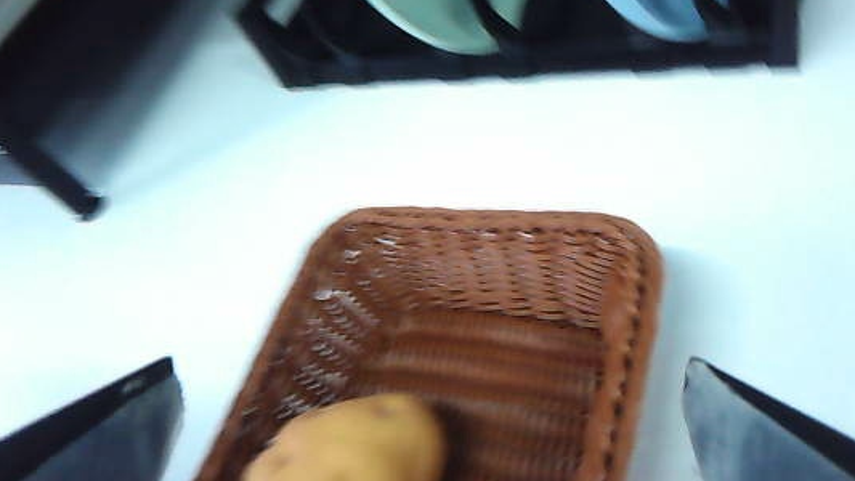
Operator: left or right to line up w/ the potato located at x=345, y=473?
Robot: left
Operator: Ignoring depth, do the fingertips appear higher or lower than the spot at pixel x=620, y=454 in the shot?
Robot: higher
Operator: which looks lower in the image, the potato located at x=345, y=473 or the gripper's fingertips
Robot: the potato located at x=345, y=473
